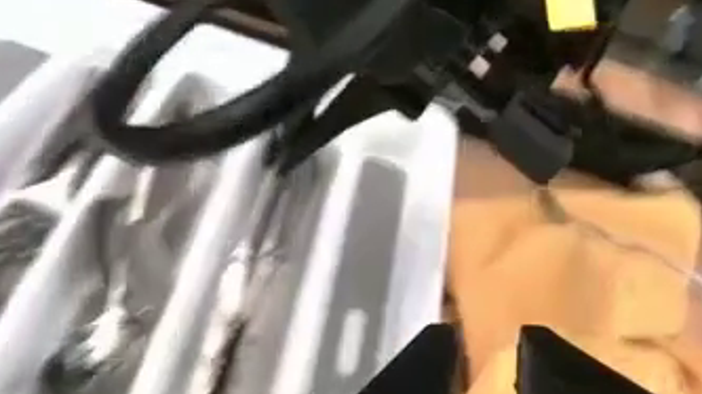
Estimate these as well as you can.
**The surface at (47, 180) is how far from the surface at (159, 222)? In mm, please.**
The distance is about 59 mm.

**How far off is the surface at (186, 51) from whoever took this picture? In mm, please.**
About 443 mm.

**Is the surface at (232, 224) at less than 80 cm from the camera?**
yep

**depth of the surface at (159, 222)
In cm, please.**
It's 35.9 cm away.

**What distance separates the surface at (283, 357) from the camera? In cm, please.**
Around 33.4 cm.

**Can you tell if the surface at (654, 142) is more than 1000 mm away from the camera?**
nope

